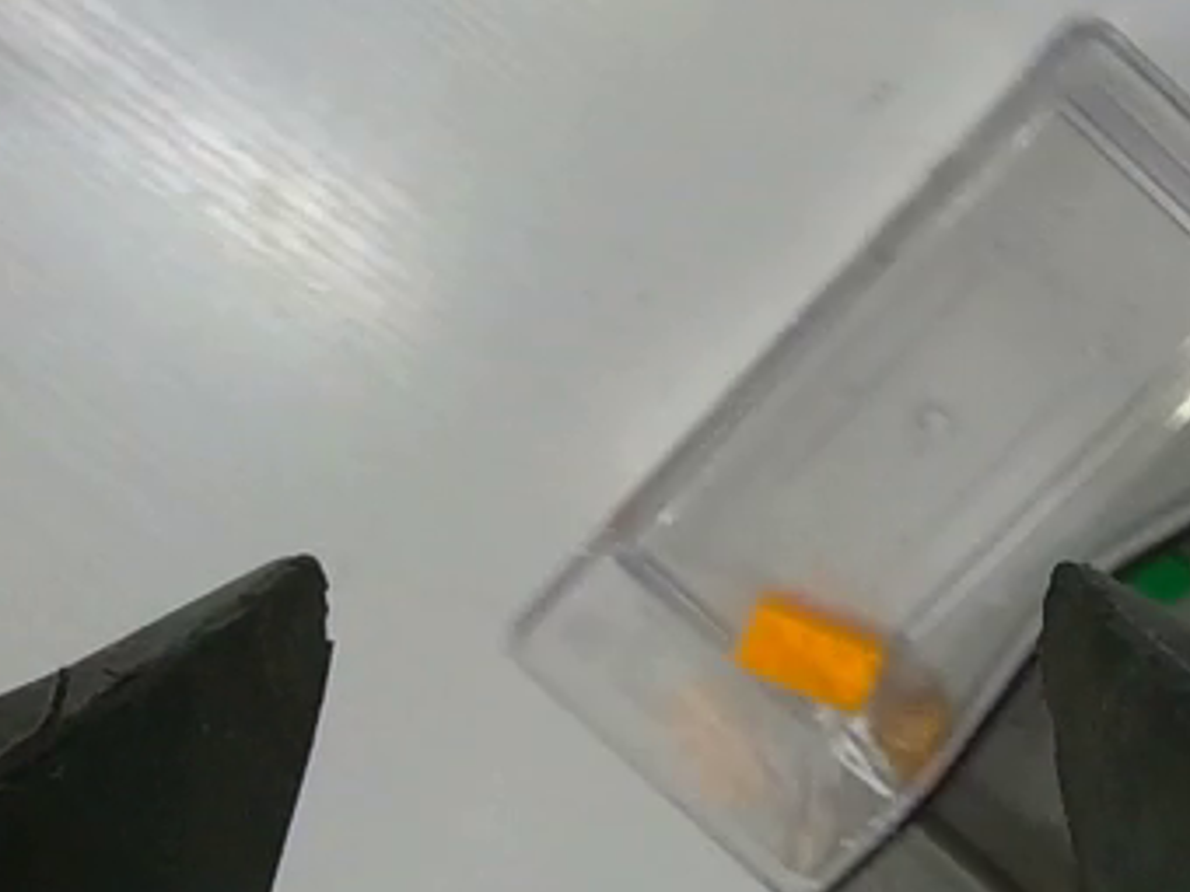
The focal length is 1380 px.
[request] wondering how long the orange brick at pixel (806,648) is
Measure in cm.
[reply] Roughly 3.3cm
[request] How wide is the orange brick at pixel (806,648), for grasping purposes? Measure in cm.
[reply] Roughly 1.9cm
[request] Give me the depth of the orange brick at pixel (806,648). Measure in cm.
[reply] Roughly 31.6cm
